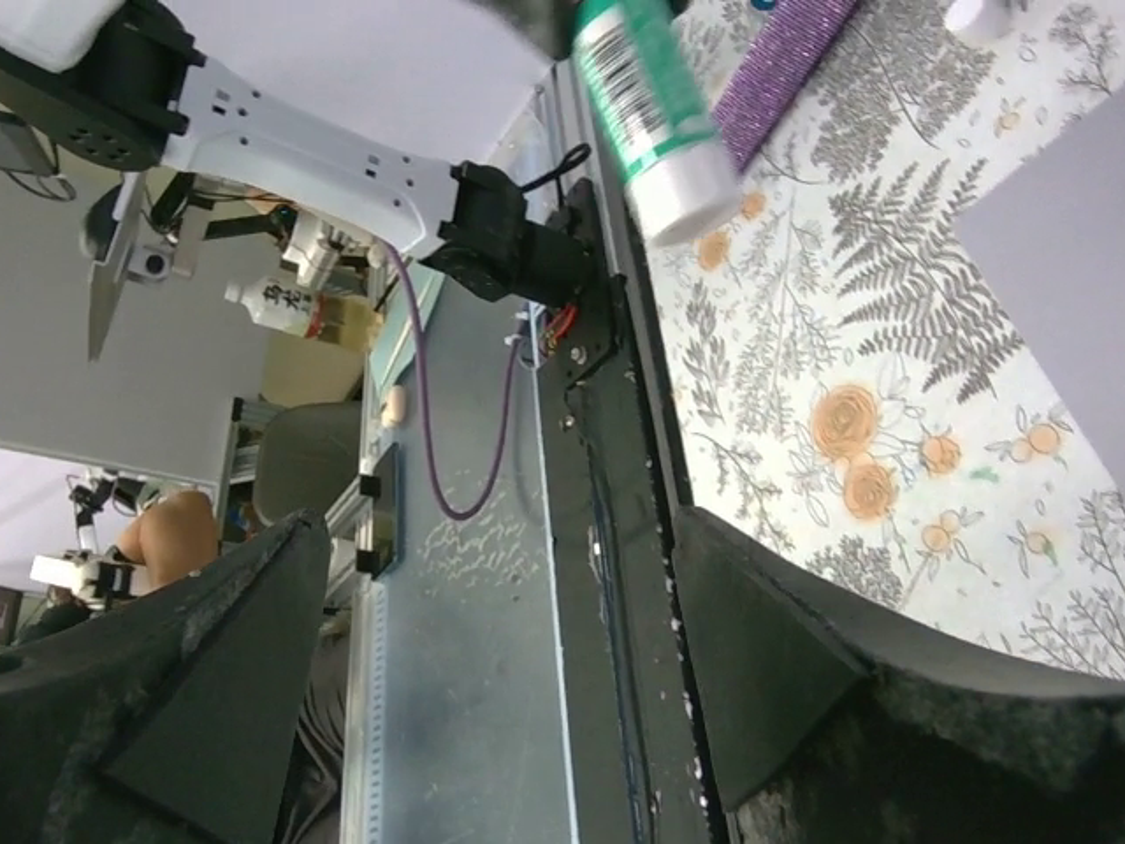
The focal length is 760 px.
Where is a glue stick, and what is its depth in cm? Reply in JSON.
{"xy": [681, 180], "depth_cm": 13.9}
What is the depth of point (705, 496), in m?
0.47
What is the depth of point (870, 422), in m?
0.38
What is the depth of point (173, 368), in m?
2.51
